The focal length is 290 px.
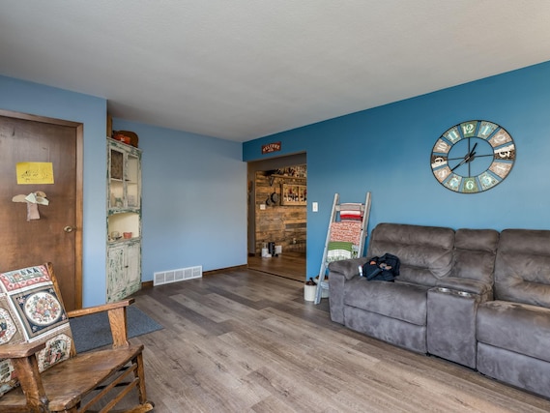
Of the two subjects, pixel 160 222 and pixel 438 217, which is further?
pixel 160 222

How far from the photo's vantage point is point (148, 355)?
2510 mm

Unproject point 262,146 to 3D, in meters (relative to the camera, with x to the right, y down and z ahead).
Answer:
(-0.24, -1.15, 5.49)

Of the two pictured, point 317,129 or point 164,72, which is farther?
point 317,129

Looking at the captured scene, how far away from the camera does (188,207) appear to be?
515cm

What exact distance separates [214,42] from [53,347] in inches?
93.1

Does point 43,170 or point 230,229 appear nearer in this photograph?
point 43,170

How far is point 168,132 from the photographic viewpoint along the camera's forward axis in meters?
4.90

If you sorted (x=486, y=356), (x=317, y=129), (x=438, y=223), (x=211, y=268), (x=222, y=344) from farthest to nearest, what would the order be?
1. (x=211, y=268)
2. (x=317, y=129)
3. (x=438, y=223)
4. (x=222, y=344)
5. (x=486, y=356)

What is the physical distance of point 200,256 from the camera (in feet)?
17.4

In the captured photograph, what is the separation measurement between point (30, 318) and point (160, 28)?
2090 mm

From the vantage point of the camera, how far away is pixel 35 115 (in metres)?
3.11

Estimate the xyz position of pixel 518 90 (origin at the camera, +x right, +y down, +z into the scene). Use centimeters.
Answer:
(237, -113, 275)

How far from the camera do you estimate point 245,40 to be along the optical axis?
89.3 inches

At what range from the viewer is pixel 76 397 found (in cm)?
134

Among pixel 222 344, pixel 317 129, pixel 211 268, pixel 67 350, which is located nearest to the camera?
pixel 67 350

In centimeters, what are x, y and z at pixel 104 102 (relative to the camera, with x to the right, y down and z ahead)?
(-208, -128, 353)

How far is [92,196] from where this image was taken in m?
3.47

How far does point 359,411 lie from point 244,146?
501 centimetres

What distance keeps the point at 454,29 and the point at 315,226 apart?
3073mm

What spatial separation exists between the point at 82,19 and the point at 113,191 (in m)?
2.42

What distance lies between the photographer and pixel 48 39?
2279 millimetres

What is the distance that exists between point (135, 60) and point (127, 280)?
115 inches
